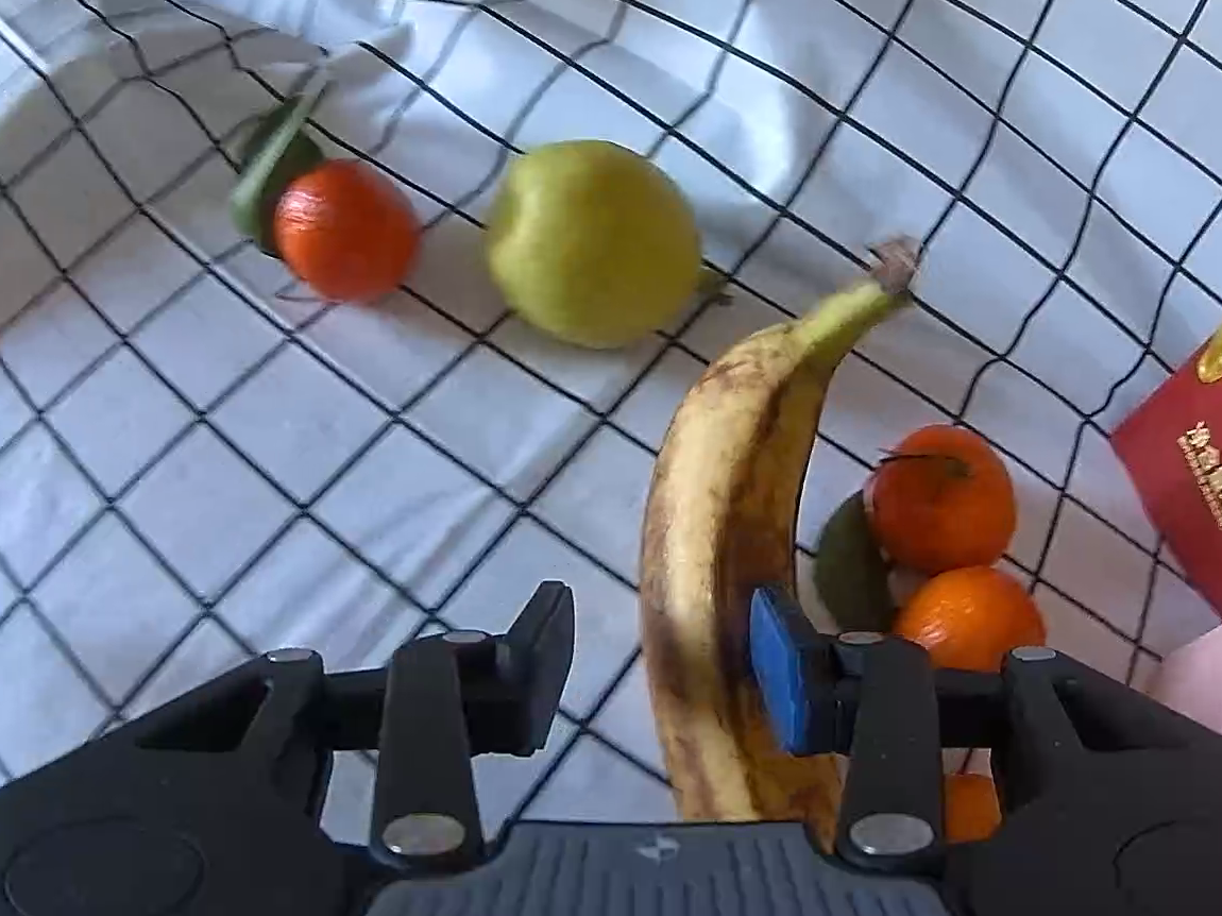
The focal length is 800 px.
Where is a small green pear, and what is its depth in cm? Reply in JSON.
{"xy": [593, 242], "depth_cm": 21.2}
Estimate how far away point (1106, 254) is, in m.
0.252
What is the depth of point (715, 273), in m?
0.271
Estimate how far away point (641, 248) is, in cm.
21.7
